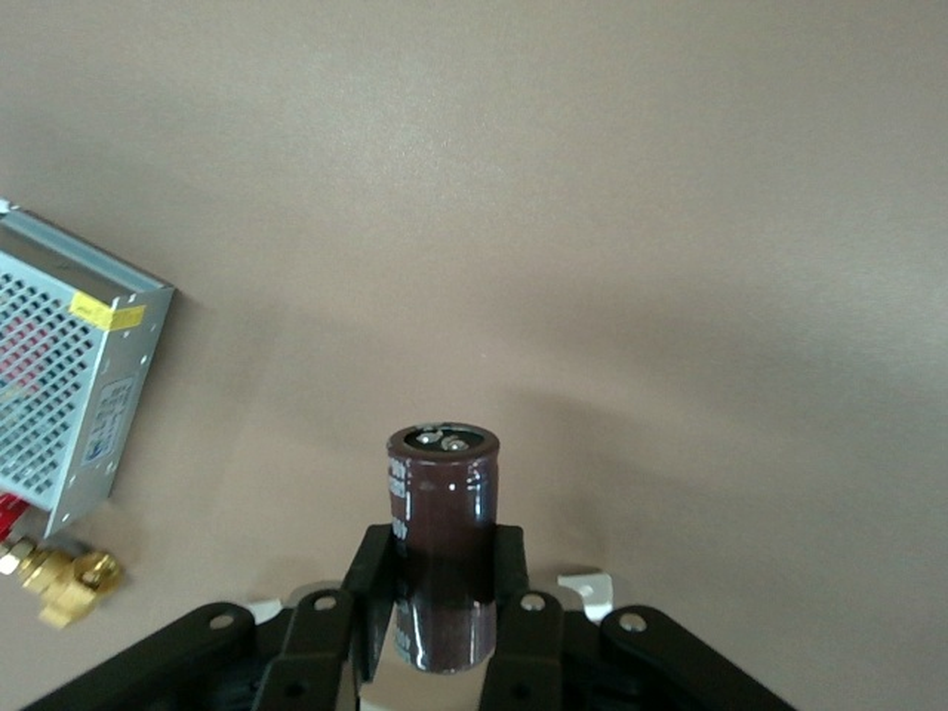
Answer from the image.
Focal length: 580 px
[INFO] the dark brown capacitor seen at 442,496 est. width: 2.6 cm
[INFO] length estimate for the dark brown capacitor seen at 442,496: 6.7 cm
[INFO] the brass fitting seen at 59,582 or the dark brown capacitor seen at 442,496 farther away: The brass fitting
